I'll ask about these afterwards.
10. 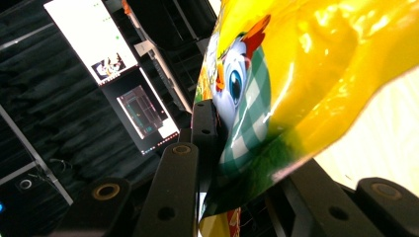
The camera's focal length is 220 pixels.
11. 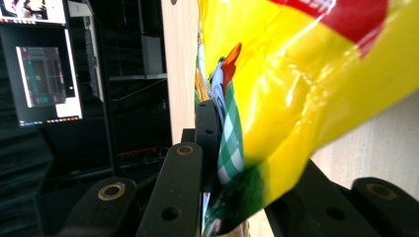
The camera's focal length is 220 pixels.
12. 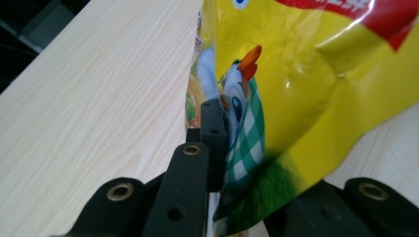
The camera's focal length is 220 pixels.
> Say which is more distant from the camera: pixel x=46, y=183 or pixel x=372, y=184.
pixel x=46, y=183
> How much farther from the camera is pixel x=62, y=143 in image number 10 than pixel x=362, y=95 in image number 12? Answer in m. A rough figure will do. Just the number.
2.2
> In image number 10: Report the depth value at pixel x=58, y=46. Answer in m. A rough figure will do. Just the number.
2.2
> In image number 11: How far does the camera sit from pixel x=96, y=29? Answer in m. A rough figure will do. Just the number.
1.1
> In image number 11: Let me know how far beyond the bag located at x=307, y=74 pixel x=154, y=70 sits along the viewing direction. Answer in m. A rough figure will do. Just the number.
1.7
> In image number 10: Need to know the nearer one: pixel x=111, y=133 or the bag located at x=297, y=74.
bag located at x=297, y=74
